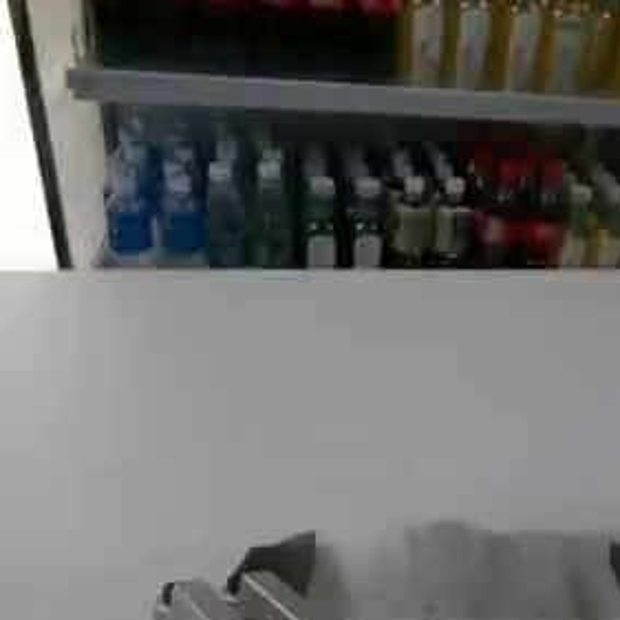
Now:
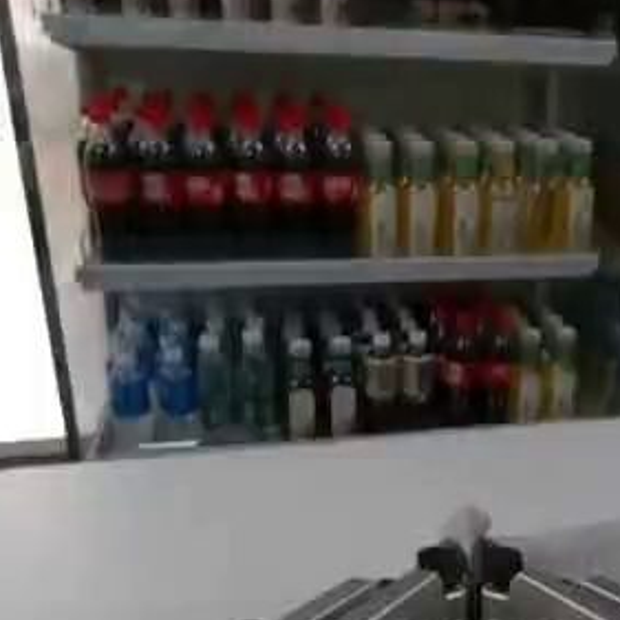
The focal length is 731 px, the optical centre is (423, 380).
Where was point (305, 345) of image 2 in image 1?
[328, 185]
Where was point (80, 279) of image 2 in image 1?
[72, 84]
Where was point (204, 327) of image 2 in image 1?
[214, 156]
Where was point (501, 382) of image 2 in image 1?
[544, 244]
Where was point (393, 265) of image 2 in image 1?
[435, 97]
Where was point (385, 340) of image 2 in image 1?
[417, 187]
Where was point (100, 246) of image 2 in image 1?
[95, 44]
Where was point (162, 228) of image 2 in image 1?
[168, 26]
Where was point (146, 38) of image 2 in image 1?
out of view
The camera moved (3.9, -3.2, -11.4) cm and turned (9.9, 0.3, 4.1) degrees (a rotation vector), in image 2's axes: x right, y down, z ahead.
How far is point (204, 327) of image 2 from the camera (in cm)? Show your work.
Same point in image 1: (214, 156)
Lens distortion: small
With the camera's turn undone = (214, 156) rotated by (-9.9, -0.3, -4.1) degrees = (207, 303)
Parallax in y = 303 − 327 = -24 px
Pixels from centre = 303 − 380 = -77 px
Depth = (focal length × move down − pixels from centre × move ahead) ÷ parallax = (731 × (-3.2) − (-77) × (-11.4)) ÷ (-24) = (-2339.2 − 877.8) ÷ (-24) = -3217 ÷ (-24) = 134.0 cm
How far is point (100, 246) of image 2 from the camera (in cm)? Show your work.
Same point in image 1: (95, 44)
Lens distortion: small
With the camera's turn undone = (95, 44) rotated by (-9.9, -0.3, -4.1) degrees = (92, 209)
Parallax in y = 209 − 246 = -37 px
Pixels from centre = 209 − 380 = -171 px
Depth = (focal length × move down − pixels from centre × move ahead) ÷ parallax = (731 × (-3.2) − (-171) × (-11.4)) ÷ (-37) = (-2339.2 − 1949.4) ÷ (-37) = -4288.6 ÷ (-37) = 115.9 cm
